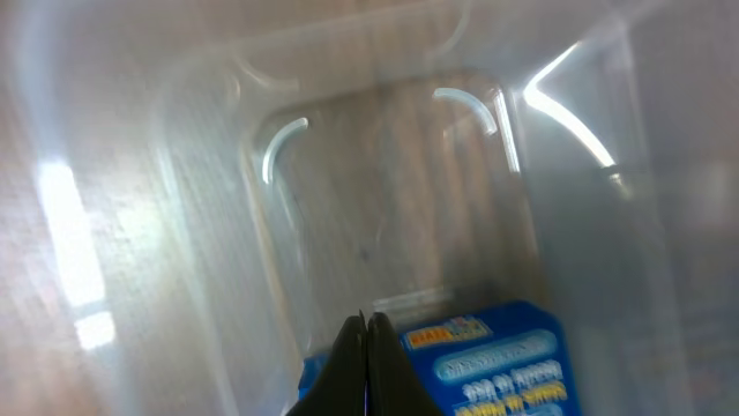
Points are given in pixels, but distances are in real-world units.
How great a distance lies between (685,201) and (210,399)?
23.3 cm

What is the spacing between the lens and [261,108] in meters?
0.157

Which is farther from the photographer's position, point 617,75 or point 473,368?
point 617,75

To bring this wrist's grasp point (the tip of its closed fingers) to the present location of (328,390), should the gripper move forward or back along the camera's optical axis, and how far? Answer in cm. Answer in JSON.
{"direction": "back", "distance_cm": 3.5}

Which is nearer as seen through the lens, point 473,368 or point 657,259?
point 473,368

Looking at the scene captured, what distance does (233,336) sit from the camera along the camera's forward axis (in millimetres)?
164

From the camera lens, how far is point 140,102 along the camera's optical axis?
154 millimetres

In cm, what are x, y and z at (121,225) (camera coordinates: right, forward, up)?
(-10.3, 15.7, -0.8)

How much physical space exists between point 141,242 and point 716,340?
268 millimetres

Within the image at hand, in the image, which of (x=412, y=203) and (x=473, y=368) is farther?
(x=412, y=203)

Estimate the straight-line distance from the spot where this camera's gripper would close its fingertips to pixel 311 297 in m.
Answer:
0.074

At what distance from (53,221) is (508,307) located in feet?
0.641

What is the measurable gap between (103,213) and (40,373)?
2.98 inches

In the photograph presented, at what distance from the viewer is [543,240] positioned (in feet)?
0.552

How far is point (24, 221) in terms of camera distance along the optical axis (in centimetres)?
15.5

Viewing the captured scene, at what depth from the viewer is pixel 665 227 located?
0.561 feet

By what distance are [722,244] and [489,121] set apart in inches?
4.96

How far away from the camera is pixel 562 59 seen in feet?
0.530

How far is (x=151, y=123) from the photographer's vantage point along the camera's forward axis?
0.155 metres

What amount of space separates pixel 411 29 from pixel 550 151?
0.080 metres

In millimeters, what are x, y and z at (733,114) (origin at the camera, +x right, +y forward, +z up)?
(165, 167, 41)

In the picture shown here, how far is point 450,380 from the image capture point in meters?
0.131

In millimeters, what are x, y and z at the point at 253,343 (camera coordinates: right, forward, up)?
(-50, 164, -60)

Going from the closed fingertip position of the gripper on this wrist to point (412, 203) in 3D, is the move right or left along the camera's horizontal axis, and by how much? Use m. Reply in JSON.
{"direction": "right", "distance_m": 0.021}

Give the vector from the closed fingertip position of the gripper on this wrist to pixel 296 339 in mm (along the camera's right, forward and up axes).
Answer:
(-31, 70, -24)
